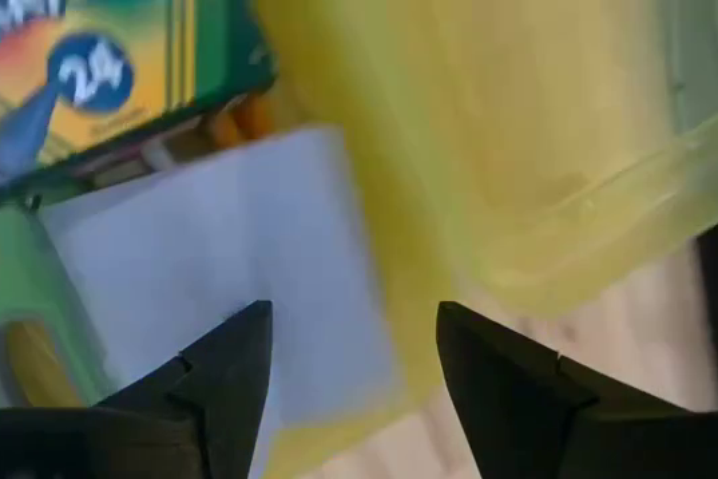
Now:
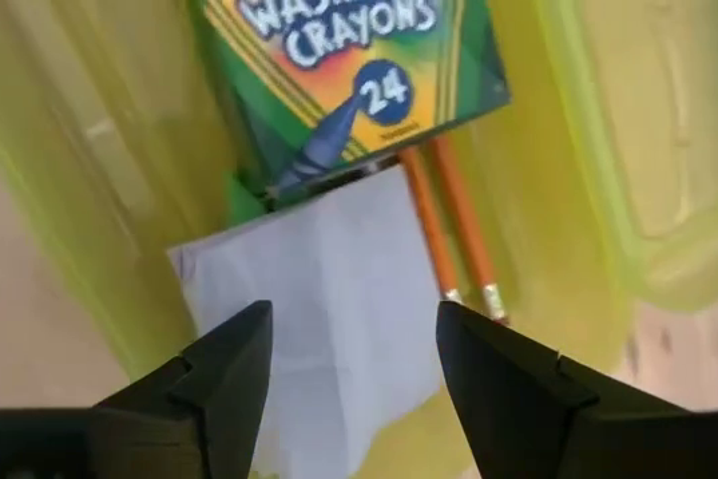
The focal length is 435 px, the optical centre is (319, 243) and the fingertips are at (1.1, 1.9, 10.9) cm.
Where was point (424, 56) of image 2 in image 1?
[146, 22]
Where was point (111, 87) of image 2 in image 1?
out of view
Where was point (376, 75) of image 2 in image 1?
[78, 52]
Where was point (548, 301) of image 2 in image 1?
[403, 303]
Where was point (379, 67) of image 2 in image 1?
[81, 42]
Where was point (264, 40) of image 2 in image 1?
out of view
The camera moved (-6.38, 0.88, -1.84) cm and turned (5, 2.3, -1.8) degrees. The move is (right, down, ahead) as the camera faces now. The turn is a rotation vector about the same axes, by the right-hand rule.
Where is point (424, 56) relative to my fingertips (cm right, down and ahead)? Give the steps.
In image 1: (146, 22)
Lens distortion: small
With the camera's turn undone = (146, 22) rotated by (-5, -2.3, 1.8) degrees = (139, 59)
Shift in x = 139 - 424 = -285 px
Pixels from centre = 139 - 319 = -180 px
Depth = (focal length × move right - pixels from centre × move ahead) / shift = (435 × (-6.38) - (-180) × (-1.84)) / (-285) = (-2775.3 - 331.2) / (-285) = -3106.5 / (-285) = 10.9 cm
Right of the camera = (x - centre x) × depth / focal length = (424 - 319) × 10.9 / 435 = 2.6 cm
Down from the camera = (y - centre y) × depth / focal length = (56 - 243) × 10.9 / 435 = -4.7 cm
Offset = (right, down, depth) - fingertips = (2.6, -4.7, 10.9) - (1.1, 1.9, 10.9) = (1.5, -6.6, 0.0) cm
If I closed now, would that point be between the fingertips? no
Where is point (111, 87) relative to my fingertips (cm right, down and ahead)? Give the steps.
In image 1: out of view, so can't triangulate
Depth ≈ 12.1 cm
Right of the camera = (x - centre x) × depth / focal length = (111 - 319) × 12.1 / 435 = -5.8 cm
Down from the camera = (y - centre y) × depth / focal length = (87 - 243) × 12.1 / 435 = -4.3 cm
Offset = (right, down, depth) - fingertips = (-5.8, -4.3, 12.1) - (1.1, 1.9, 10.9) = (-6.9, -6.2, 1.2) cm
If I closed now, would that point be between the fingertips? no
